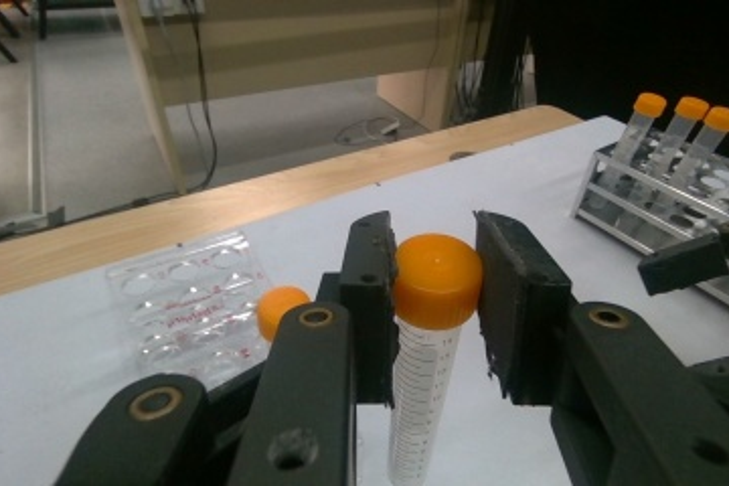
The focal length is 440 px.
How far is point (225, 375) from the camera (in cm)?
19.9
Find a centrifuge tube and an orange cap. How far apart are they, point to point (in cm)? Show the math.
Centrifuge tube: at (721, 118), depth ~ 32.9 cm
Orange cap: at (282, 298), depth ~ 16.9 cm
Gap in the image plane ~ 31.4 cm
Depth gap = 32.9 - 16.9 = 16.0 cm
Total distance = sqrt(gap in the image plane**2 + depth gap**2) = sqrt(31.4**2 + 16.0**2) = 35.2 cm
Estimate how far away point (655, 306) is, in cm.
34.8
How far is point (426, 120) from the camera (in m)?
2.052
